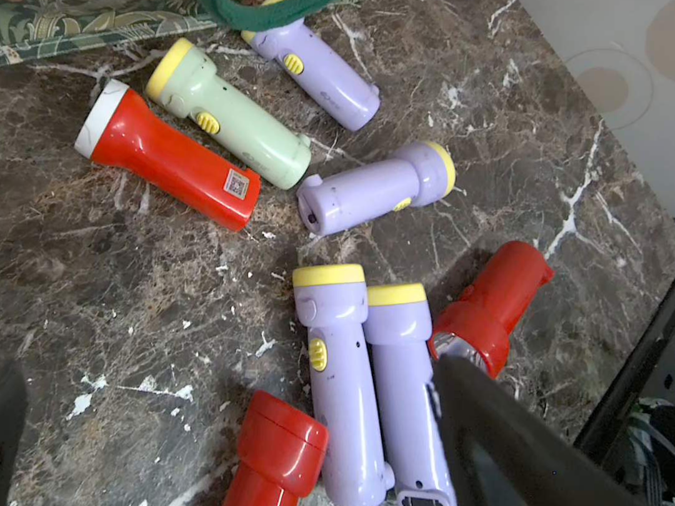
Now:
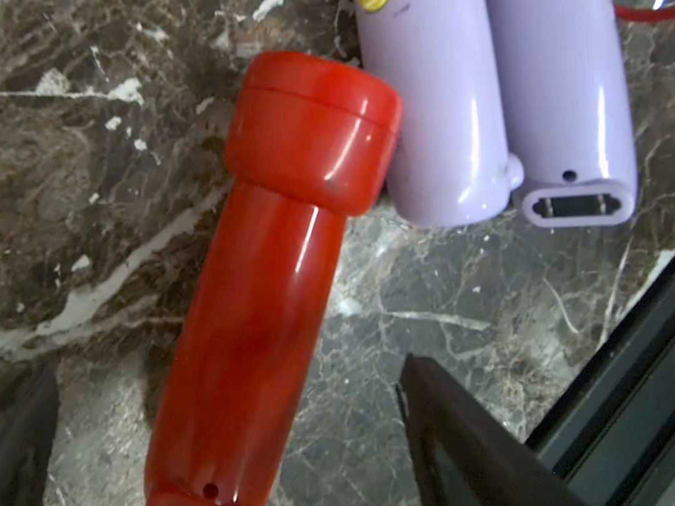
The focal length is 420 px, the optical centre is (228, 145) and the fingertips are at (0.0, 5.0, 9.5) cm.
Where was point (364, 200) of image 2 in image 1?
[308, 489]
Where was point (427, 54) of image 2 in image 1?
[342, 404]
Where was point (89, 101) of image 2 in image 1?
[165, 396]
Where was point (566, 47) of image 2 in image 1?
[412, 405]
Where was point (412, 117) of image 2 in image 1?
[335, 438]
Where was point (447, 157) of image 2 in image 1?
[351, 465]
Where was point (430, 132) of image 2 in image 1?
[343, 448]
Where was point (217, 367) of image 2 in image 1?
out of view
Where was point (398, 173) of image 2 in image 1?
[327, 470]
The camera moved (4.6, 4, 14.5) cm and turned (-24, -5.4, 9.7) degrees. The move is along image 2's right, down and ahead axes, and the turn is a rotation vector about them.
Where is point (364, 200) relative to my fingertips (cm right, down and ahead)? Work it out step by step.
Same point in image 1: (308, 489)
Lens distortion: small, but non-square pixels can throw off triangulation
Depth by eye ~ 10.8 cm
Right of the camera = (x - centre x) * depth / focal length = (364 - 228) * 10.8 / 420 = 3.5 cm
Down from the camera = (y - centre y) * depth / focal length = (200 - 145) * 10.8 / 420 = 1.4 cm
From the fingertips = (right, down, depth) - fingertips = (3.5, 1.4, 10.8) - (0.0, 5.0, 9.5) = (3.5, -3.6, 1.3) cm
Would the fingertips close on that exact spot? no
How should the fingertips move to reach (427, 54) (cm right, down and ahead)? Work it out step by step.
Same point in image 1: (342, 404)
Lens distortion: small, but non-square pixels can throw off triangulation
Depth by eye ~ 11.9 cm
Right of the camera ~ 5.7 cm
Down from the camera ~ -2.4 cm
From the fingertips = (right, down, depth) - fingertips = (5.7, -2.4, 11.9) - (0.0, 5.0, 9.5) = (5.7, -7.4, 2.4) cm
Would the fingertips close on that exact spot? no
